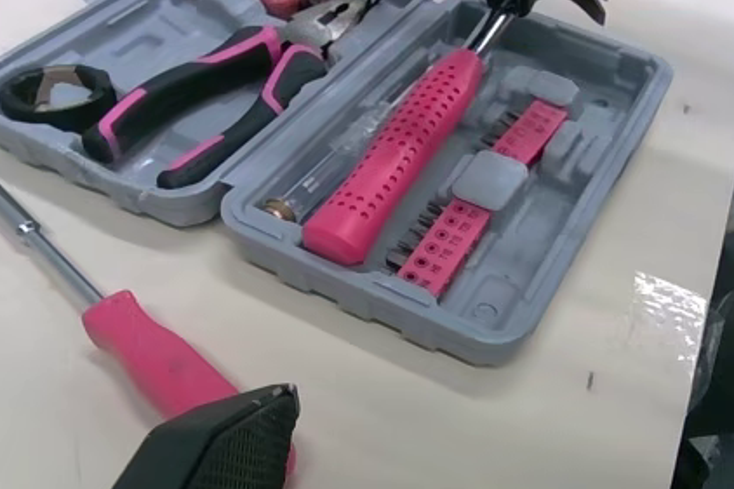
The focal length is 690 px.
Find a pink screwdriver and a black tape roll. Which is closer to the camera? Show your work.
Pink screwdriver: pixel (174, 378), depth ~ 19.7 cm
Black tape roll: pixel (25, 93), depth ~ 27.7 cm
Compare the depths: 19.7 < 27.7
Closer: pink screwdriver
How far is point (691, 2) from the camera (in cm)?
39.7
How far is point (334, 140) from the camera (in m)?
0.272
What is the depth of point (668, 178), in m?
0.298
